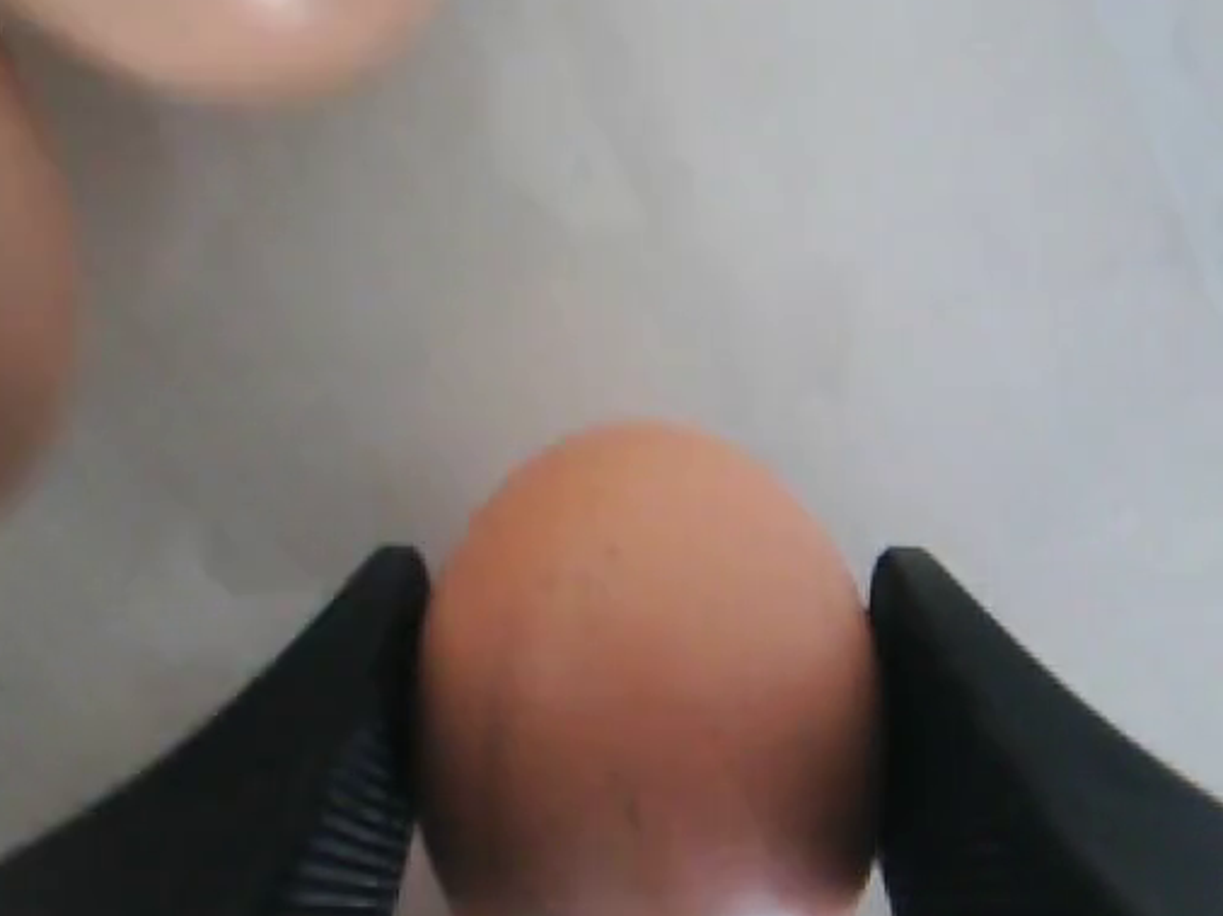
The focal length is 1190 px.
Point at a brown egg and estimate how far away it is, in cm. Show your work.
Location: (648, 743)
Endpoints: (421, 686), (876, 686)
Apparent size = 876 − 421 = 455 px
Actual size ≈ 3.9 cm
Distance from the camera = focal length × actual size ÷ apparent size = 1190 × 3.9 ÷ 455 = 10.2 cm
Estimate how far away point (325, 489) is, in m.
0.14
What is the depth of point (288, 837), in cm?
7.4
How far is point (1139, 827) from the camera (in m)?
0.07
